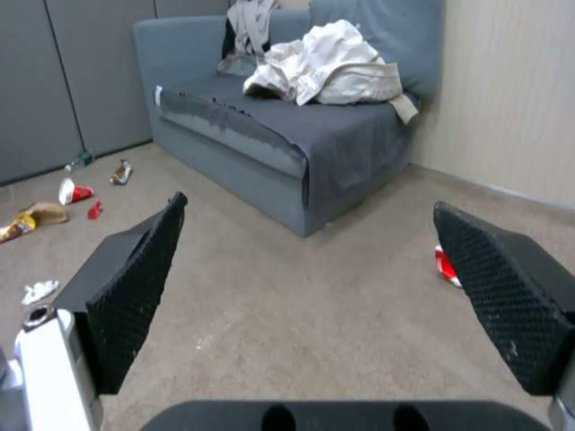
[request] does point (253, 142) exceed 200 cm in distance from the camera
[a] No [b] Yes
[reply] [a]
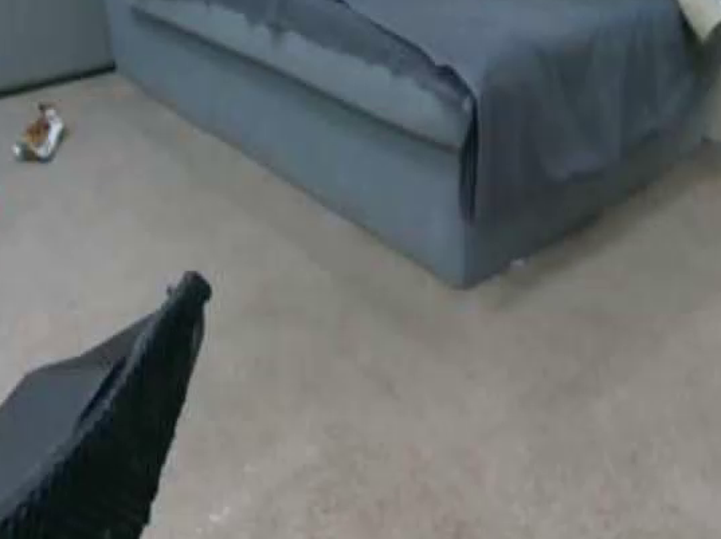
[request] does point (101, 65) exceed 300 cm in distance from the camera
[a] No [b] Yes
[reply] [a]
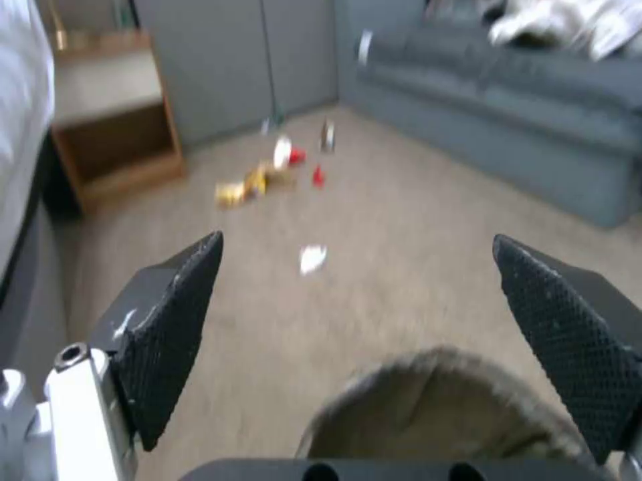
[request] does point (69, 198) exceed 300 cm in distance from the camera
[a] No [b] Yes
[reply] [a]
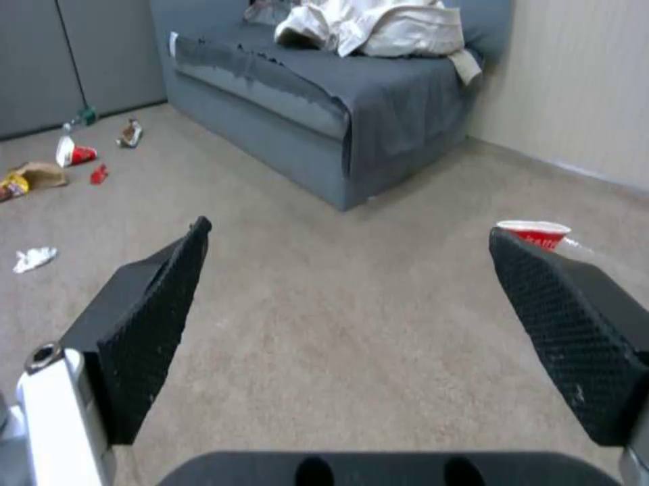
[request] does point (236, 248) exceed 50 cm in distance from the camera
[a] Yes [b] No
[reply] [a]
